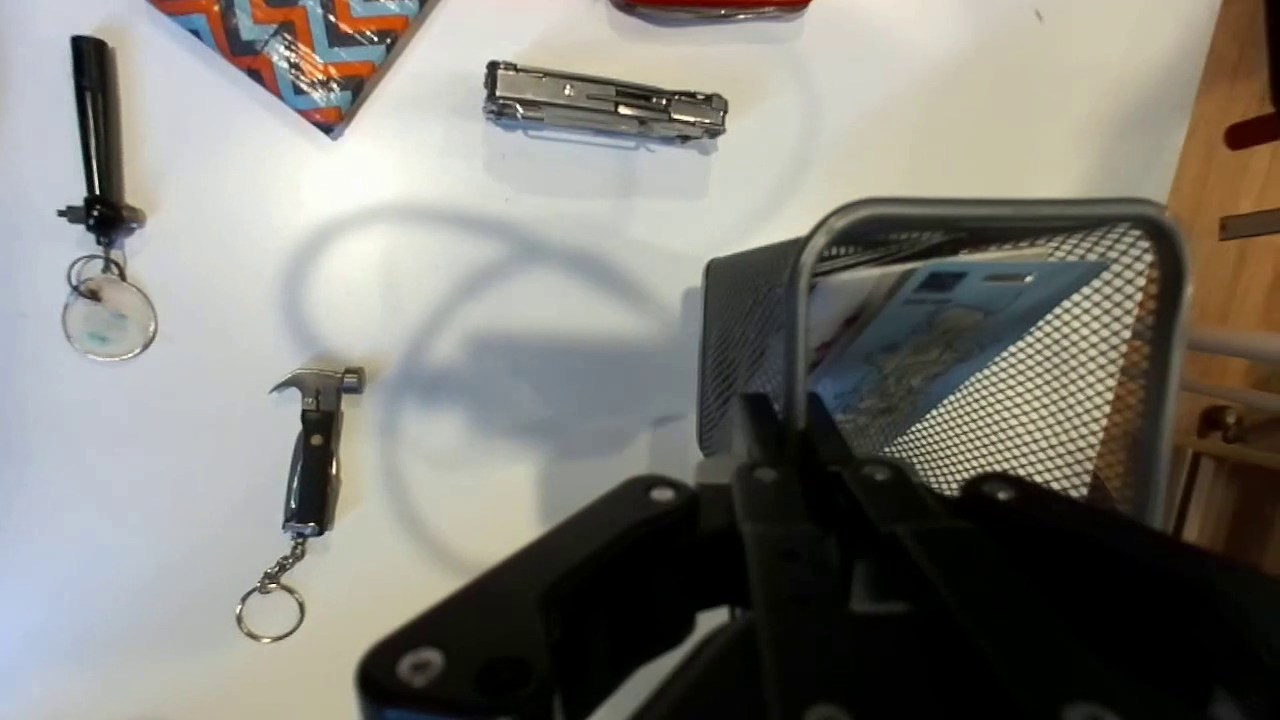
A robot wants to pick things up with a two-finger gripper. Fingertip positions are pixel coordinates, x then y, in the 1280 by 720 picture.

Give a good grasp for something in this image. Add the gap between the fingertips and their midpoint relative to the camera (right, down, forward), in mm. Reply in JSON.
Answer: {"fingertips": [[261, 458], [371, 445]], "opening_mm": 42, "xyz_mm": [-134, 36, 301]}

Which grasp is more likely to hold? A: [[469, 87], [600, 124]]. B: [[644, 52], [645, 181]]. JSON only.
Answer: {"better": "B", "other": "finger_hits_object"}

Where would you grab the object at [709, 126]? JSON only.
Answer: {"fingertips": [[600, 162], [605, 62]]}

